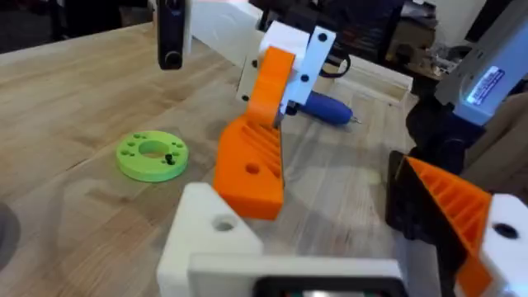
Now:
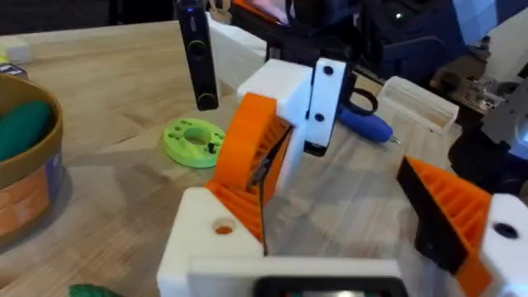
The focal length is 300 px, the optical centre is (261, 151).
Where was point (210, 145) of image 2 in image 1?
[168, 157]
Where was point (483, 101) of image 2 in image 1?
[437, 67]
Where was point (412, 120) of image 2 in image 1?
[370, 97]
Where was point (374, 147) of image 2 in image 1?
[337, 129]
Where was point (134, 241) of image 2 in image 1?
[97, 272]
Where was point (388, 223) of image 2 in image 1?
[358, 204]
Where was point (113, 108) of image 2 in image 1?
[58, 133]
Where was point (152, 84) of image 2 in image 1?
[99, 101]
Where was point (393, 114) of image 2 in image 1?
[351, 94]
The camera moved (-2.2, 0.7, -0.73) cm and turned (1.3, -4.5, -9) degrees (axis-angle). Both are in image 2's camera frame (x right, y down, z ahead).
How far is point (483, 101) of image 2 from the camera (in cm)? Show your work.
Match in image 1: (437, 67)
Lens distortion: small
With the camera's turn undone = (437, 67) rotated by (-1.3, 4.5, 9) degrees = (480, 102)
Parallax in x = 480 - 483 = -3 px, too small to triangulate
Depth ≈ 162.6 cm
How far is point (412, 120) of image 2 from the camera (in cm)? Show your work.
Match in image 1: (370, 97)
Lens distortion: small
With the camera's turn undone = (370, 97) rotated by (-1.3, 4.5, 9) degrees = (404, 122)
Parallax in x = 404 - 412 = -8 px, too small to triangulate
Depth ≈ 77.5 cm
